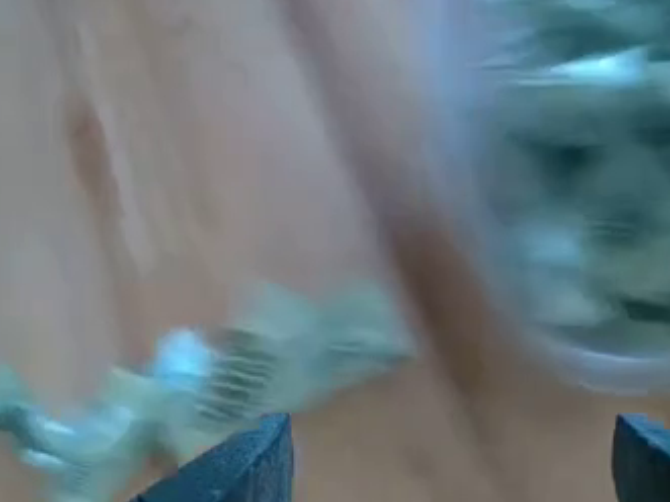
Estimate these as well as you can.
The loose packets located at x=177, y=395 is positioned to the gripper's left.
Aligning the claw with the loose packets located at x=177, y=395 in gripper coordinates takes 7.8 cm left and 3.5 cm down.
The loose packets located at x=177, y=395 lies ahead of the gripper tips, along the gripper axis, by 8.5 cm.
